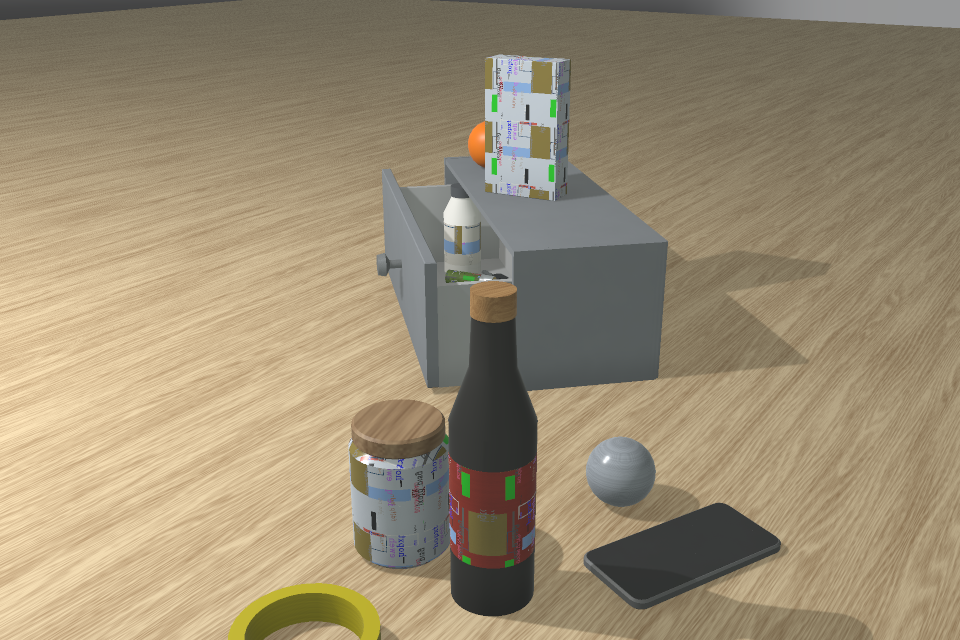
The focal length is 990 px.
1. Checking: how far is the ball at (620,471) from the jar at (399,483) in inches?
The distance is about 7.4 inches.
2. From the camera's point of view, how much farther is the ball at (620,471) than the bottle at (492,464) in inches?
5.6 inches, approximately.
3. How far off is the phone at (680,554) from whoever took this picture in inches?
I'd estimate 29.0 inches.
